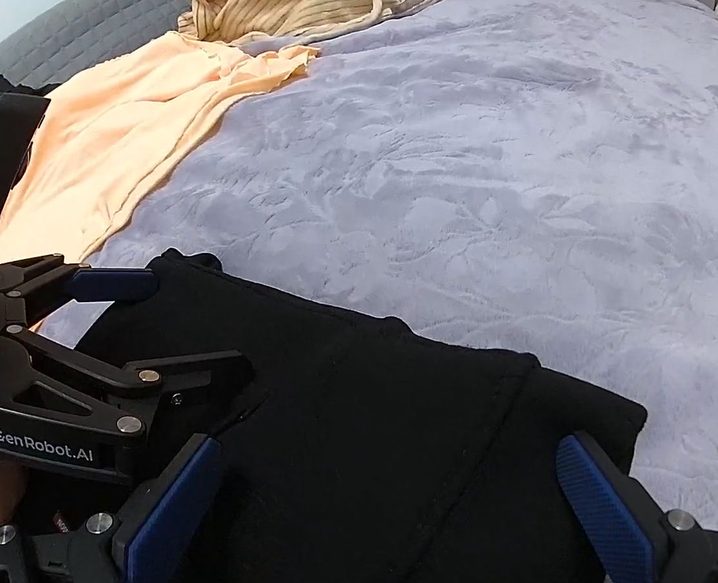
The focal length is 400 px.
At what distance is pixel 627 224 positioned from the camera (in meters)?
0.175

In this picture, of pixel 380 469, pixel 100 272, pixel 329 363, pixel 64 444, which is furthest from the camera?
pixel 100 272

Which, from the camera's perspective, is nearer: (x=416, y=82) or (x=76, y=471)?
(x=76, y=471)

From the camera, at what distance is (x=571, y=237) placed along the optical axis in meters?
0.180

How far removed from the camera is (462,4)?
632 millimetres

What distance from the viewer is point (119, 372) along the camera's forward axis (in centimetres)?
11.1

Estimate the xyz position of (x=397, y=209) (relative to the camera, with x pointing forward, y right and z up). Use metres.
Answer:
(0.227, 0.022, 0.048)

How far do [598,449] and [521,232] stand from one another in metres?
0.129

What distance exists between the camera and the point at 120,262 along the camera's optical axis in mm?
301

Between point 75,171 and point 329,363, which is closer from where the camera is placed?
point 329,363

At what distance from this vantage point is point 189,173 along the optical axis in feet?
1.181

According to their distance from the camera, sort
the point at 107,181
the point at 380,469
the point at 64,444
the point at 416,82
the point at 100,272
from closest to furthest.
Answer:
the point at 64,444 → the point at 380,469 → the point at 100,272 → the point at 416,82 → the point at 107,181

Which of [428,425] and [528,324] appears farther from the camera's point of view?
[528,324]

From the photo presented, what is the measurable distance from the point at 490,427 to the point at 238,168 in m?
0.301

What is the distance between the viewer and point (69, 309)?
28.9 centimetres

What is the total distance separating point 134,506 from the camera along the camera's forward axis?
70 mm

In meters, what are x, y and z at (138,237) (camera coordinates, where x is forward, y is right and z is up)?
(0.319, -0.200, 0.052)

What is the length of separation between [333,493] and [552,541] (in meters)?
0.070

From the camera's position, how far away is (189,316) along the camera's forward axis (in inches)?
7.45

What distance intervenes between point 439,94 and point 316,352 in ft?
0.865

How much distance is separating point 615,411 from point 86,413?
0.534ft

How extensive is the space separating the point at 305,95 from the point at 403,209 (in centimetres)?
22.9

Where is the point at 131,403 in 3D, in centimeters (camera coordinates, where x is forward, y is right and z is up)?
(10.6, -7.2, -3.3)
